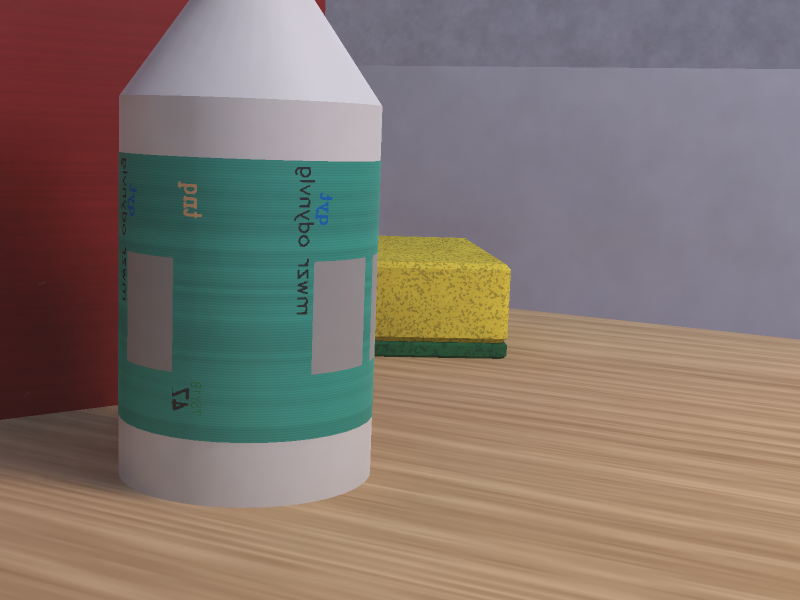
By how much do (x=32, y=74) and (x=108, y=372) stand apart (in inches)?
3.52

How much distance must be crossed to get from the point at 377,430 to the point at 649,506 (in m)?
0.089

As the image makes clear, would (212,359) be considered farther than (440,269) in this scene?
No

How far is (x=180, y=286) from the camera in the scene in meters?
0.256

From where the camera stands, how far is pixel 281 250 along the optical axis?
0.254 m

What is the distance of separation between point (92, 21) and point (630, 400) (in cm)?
20.6

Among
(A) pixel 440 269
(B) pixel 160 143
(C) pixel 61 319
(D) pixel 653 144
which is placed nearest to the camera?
(B) pixel 160 143

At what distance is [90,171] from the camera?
336 millimetres

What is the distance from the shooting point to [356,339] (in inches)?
10.68

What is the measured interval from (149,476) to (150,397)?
0.061ft

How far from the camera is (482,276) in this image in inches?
17.34

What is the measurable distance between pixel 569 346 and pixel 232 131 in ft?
0.851

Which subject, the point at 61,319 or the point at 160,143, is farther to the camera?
the point at 61,319

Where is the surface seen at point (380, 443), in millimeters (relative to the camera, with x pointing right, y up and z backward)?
(-5, -39, -319)

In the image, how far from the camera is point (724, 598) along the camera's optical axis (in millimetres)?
219

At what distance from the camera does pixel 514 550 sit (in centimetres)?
24.1

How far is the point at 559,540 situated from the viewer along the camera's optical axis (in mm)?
247

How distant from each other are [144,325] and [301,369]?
0.122 ft

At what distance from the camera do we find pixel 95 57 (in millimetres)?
332

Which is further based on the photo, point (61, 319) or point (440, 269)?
point (440, 269)

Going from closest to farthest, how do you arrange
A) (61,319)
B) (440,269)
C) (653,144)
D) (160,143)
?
(160,143) < (61,319) < (440,269) < (653,144)

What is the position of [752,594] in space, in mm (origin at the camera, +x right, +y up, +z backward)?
(67, -56, -222)

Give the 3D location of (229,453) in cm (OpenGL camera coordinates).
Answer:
(-3.8, -3.4, -25.9)
